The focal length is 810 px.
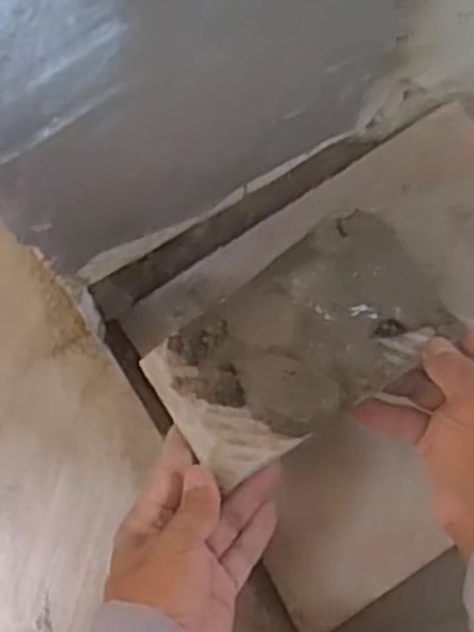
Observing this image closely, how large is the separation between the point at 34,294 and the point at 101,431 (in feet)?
0.33

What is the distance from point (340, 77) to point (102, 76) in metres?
0.13

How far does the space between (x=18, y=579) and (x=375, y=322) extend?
267 millimetres

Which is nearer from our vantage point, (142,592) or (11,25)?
(11,25)

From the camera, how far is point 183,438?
0.47 meters

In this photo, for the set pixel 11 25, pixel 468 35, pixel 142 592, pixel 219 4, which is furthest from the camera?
pixel 468 35

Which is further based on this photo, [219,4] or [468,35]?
[468,35]

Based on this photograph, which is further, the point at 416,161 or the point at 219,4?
the point at 416,161

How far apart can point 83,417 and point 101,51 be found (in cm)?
30.2

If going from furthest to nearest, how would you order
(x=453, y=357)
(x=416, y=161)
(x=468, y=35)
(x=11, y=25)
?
(x=416, y=161)
(x=468, y=35)
(x=453, y=357)
(x=11, y=25)

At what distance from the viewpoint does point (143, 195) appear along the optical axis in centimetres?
36.8

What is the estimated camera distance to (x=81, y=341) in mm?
533

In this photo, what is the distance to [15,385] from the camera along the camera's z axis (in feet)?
1.73

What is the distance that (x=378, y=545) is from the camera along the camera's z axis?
1.679ft

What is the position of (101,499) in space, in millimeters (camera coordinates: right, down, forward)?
(-85, 115, 505)

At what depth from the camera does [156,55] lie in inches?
11.00

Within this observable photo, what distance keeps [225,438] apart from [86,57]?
253 millimetres

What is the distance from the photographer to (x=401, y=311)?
0.45 m

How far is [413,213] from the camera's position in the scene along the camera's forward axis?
554 mm

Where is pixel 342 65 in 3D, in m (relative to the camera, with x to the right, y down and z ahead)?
(0.046, -0.108, 0.363)

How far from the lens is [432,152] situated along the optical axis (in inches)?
21.92

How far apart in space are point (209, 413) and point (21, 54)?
0.26 meters

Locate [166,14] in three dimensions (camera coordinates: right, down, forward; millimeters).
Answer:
(-21, -92, 263)
